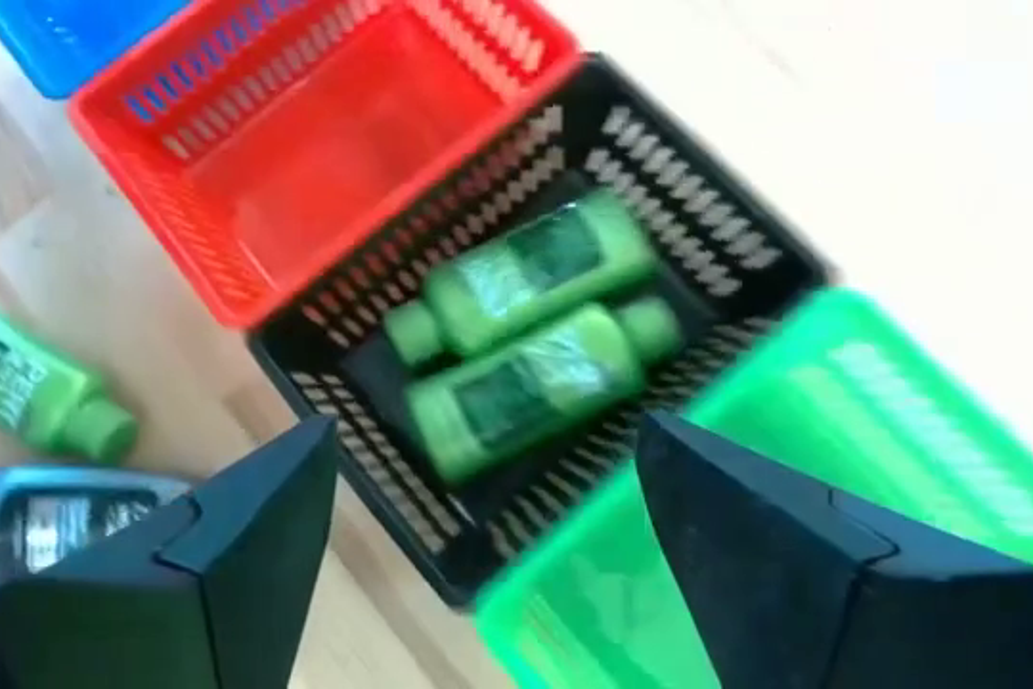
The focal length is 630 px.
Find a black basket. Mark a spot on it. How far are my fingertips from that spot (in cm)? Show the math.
Where the fingertips would meet: at (502, 448), depth ≈ 10.9 cm
Black basket: at (595, 136), depth ≈ 23.1 cm
Ahead = object depth - fingertip depth = 23.1 - 10.9 = 12.2 cm
Right of the fingertips ≈ 4.7 cm
Down from the fingertips ≈ -9.5 cm
Total distance = sqrt(ahead^2 + right^2 + down^2) = sqrt(12.2^2 + 4.7^2 + (-9.5)^2) = 16.2 cm
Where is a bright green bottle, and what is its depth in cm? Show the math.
Pixel: (519, 393)
Opposite edges: (423, 440), (674, 316)
Apparent size = sqrt((674 - 423)^2 + (440 - 316)^2) = 280 px
Actual size ≈ 9.8 cm
Distance from the camera = focal length * actual size / apparent size = 630 * 9.8 / 280 = 22.1 cm
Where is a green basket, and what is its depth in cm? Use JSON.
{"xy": [838, 400], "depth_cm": 21.3}
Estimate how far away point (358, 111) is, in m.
0.271
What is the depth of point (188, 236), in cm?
22.2
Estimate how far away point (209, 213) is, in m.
0.263
